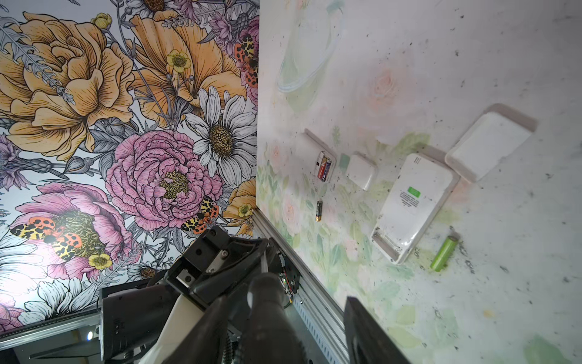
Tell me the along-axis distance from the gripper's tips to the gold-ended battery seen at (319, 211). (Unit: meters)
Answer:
The gold-ended battery seen at (319, 211): 0.315 m.
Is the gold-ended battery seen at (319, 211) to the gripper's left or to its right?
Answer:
That's right.
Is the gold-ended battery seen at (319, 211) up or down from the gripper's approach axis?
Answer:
Move the gripper down.
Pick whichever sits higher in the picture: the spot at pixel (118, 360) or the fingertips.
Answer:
In the picture, the fingertips appear higher than the spot at pixel (118, 360).
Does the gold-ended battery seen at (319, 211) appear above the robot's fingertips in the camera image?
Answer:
Yes.
